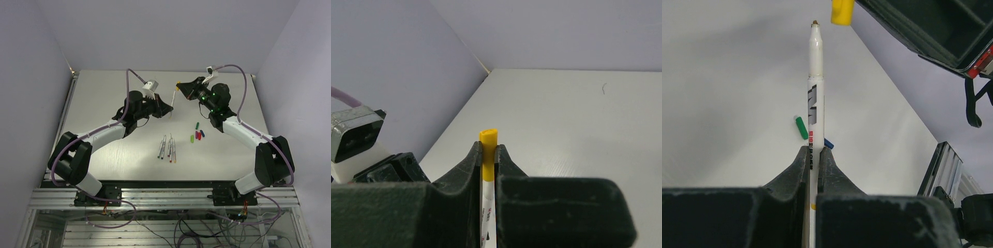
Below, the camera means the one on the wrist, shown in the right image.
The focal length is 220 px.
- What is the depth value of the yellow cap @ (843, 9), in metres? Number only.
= 0.108
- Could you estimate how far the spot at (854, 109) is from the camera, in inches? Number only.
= 19.7
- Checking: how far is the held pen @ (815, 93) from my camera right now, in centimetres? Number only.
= 12.3
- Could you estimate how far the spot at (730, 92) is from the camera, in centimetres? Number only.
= 34.2
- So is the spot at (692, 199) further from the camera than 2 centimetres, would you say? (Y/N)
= Y.
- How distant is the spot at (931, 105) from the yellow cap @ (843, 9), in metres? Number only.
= 0.645
